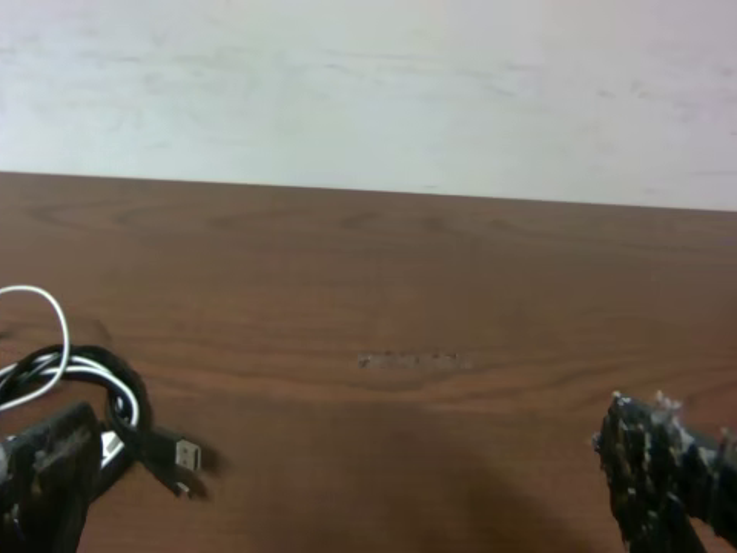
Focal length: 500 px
Taking depth into account, pixel column 246, row 249 and pixel column 702, row 214 are 541 millimeters apart.
The depth of pixel column 171, row 158 is 577 millimeters.
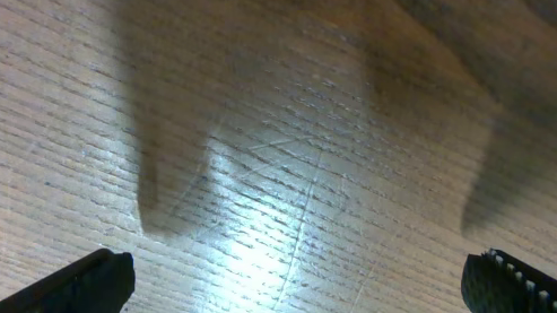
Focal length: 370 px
Taking depth into account, pixel column 345, row 254 and pixel column 283, row 2 are 73 millimeters apart.
The depth of pixel column 486, row 28 is 79 millimeters.
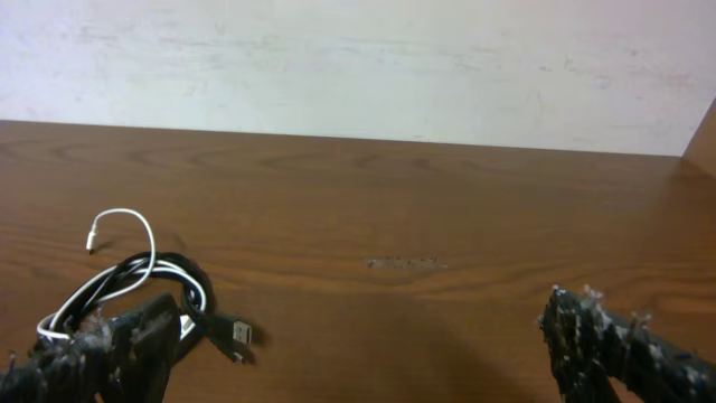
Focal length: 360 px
Taking depth into account, pixel column 582, row 244 and pixel column 546, row 355 are 171 millimeters apart.
The depth of pixel column 396, row 46 is 531 millimeters.
